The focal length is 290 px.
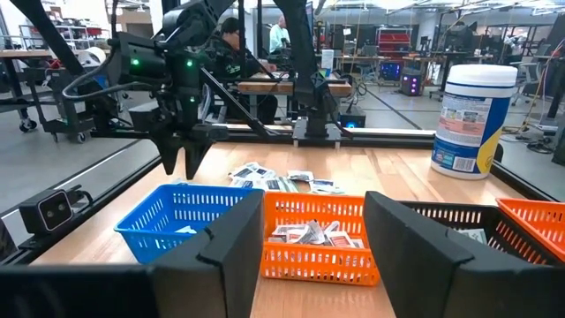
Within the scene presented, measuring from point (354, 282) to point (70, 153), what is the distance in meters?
3.286

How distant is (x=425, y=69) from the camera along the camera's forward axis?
12.766ft

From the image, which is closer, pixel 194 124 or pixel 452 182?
pixel 194 124

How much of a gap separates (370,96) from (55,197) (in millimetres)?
4135

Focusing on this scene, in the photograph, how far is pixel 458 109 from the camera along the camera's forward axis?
1.722ft

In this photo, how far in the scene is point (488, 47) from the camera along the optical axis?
3741 mm

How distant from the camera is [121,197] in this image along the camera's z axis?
49.1 centimetres

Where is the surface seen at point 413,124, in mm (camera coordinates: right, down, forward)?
(1310, -351, 2811)

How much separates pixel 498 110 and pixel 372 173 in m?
0.242

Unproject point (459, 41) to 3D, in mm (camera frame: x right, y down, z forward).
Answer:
(2288, -1526, 3630)

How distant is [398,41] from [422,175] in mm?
4076

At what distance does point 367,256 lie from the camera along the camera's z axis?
284 mm

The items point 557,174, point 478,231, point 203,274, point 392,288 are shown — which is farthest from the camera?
point 557,174

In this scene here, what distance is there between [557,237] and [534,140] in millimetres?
3025

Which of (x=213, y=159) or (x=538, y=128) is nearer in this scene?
(x=213, y=159)

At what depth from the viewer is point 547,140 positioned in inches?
102.71

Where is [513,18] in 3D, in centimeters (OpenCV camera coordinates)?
(329.5, -200.1, 402.1)

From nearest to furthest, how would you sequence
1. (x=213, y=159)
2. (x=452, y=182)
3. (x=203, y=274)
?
(x=203, y=274), (x=452, y=182), (x=213, y=159)

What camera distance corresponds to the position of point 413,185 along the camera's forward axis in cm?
53.8

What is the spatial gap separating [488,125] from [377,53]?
3971 mm

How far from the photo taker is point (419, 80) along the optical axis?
152.07 inches

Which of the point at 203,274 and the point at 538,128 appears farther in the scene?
the point at 538,128

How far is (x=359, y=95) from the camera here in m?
3.878
